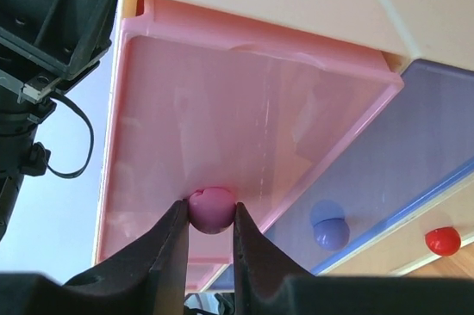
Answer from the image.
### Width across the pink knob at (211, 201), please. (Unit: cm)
1.6 cm

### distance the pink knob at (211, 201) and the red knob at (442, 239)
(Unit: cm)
16.6 cm

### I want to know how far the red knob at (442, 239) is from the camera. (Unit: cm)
22.1 cm

